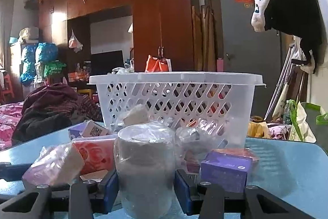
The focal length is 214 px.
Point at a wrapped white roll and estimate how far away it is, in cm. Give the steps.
Position in the image: (145, 169)
Edge pixels: (118, 173), (174, 169)
Size in pixels = sqrt((174 - 118)**2 + (173 - 169)**2) = 56 px
Real size ~ 3.5 cm
Distance = focal length * real size / size in pixels = 214 * 3.5 / 56 = 13.4 cm
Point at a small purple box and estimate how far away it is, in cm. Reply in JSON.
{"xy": [225, 170], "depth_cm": 20.1}
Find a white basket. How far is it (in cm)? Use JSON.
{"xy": [178, 100], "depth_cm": 30.0}
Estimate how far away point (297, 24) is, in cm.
92.3
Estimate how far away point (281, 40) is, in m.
2.132
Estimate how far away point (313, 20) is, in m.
0.871
